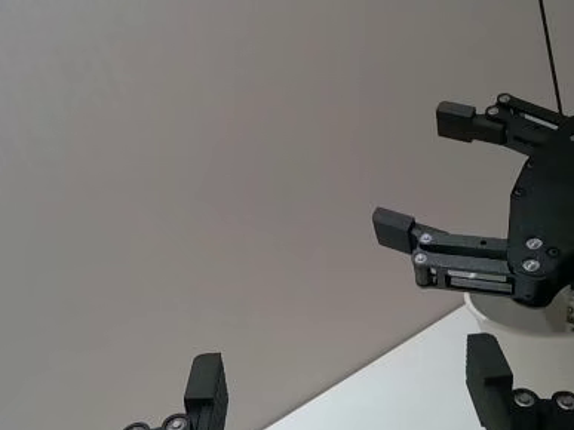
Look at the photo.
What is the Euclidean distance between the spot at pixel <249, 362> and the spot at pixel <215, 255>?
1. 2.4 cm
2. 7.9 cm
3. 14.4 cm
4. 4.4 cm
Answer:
2
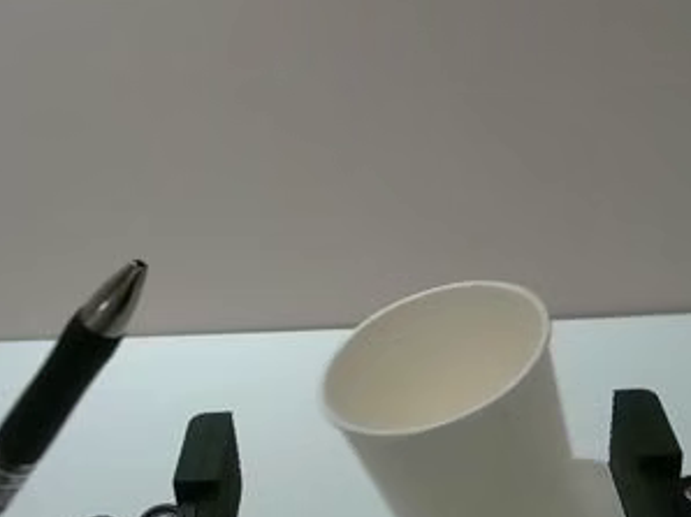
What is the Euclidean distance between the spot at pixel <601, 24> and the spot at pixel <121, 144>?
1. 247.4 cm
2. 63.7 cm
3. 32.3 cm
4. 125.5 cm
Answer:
3
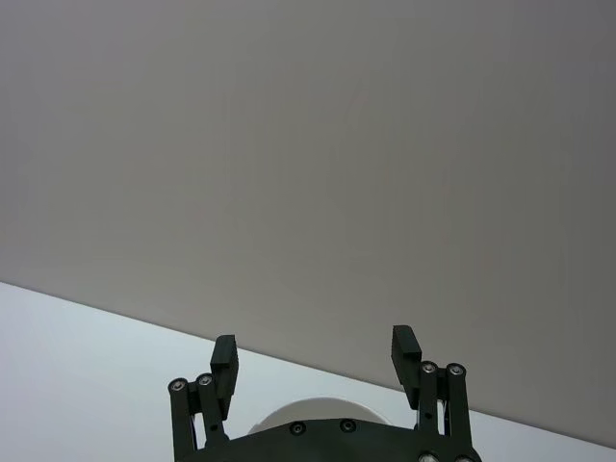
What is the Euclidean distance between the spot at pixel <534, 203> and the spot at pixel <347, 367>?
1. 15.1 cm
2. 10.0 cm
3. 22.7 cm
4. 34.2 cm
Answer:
3
